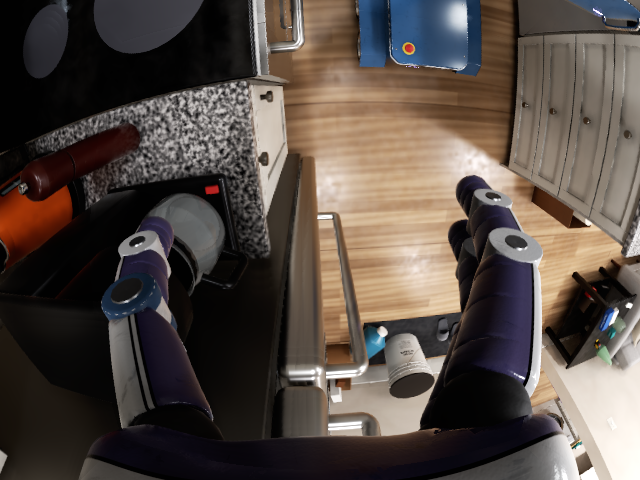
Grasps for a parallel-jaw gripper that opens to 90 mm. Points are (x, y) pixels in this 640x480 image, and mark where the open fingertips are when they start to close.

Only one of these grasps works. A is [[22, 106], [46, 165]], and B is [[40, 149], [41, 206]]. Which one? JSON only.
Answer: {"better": "B", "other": "finger_hits_object"}

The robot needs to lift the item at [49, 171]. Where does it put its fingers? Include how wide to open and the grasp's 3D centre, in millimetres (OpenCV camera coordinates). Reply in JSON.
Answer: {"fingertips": [[32, 150], [51, 205]], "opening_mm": 69, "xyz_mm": [-307, -68, 214]}

